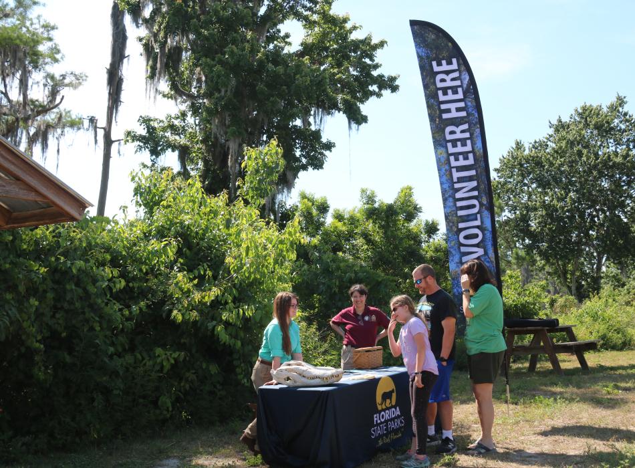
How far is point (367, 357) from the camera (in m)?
6.70
